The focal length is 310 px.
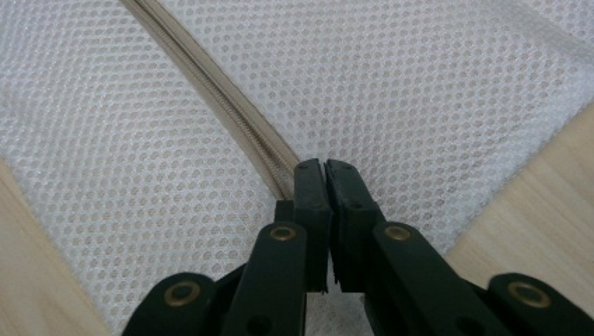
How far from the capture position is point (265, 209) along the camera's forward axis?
9.9 cm

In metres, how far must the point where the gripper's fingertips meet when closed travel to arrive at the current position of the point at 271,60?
0.050

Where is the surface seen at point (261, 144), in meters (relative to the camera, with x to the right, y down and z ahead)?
(-0.012, -0.008, 0.105)

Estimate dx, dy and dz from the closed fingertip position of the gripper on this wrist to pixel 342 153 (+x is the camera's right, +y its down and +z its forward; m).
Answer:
(0.007, -0.011, -0.009)

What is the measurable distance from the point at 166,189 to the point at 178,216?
10 millimetres

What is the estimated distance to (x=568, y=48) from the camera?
0.380 feet

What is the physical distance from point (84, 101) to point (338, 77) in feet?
0.307

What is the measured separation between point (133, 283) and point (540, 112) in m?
0.152

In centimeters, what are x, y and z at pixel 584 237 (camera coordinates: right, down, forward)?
(10.2, 2.5, 10.7)

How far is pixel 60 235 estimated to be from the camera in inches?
4.36

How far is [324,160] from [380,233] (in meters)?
0.041

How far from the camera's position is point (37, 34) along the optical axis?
12.0 centimetres

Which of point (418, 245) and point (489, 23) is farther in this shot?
point (489, 23)

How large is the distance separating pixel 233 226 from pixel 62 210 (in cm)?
6.0

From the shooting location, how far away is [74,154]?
0.344ft

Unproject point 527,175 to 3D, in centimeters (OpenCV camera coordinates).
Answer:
(8.6, 0.3, 11.2)

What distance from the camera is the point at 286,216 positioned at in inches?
3.08

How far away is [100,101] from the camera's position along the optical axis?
0.111m

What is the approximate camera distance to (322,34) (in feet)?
0.377

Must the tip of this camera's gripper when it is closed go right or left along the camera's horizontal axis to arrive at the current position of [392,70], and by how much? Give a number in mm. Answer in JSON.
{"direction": "right", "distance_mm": 25}

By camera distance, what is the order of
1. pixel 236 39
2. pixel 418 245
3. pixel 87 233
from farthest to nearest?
pixel 236 39, pixel 87 233, pixel 418 245

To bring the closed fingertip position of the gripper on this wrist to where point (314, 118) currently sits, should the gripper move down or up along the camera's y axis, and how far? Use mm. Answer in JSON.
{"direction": "up", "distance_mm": 24}

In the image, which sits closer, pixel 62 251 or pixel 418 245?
pixel 418 245

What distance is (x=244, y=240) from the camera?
9.7cm

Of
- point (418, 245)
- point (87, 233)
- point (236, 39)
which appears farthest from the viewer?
point (236, 39)

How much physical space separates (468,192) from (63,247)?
5.85 inches
